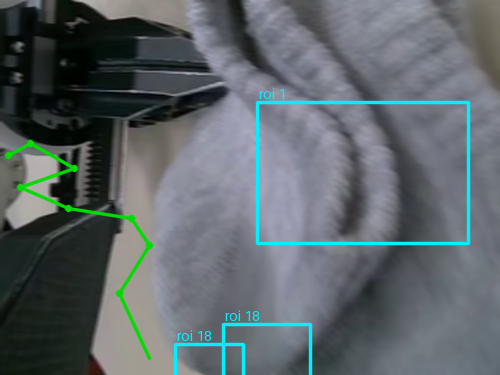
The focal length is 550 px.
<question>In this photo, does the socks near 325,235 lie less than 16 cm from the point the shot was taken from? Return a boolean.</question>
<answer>True</answer>
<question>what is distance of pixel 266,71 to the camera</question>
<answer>9.6 cm</answer>
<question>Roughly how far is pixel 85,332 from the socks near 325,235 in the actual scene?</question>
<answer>4.0 cm</answer>
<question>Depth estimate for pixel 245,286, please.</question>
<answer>9.8 cm</answer>
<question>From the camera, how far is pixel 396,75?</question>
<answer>8.0 cm</answer>
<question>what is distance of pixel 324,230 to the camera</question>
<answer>7.8 cm</answer>
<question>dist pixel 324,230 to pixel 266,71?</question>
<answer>3.3 cm</answer>
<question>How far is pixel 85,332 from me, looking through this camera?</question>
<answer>8.6 cm</answer>
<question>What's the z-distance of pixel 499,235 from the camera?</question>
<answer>7.1 cm</answer>
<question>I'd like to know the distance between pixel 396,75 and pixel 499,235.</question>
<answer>2.7 cm</answer>
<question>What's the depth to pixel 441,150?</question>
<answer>7.5 cm</answer>
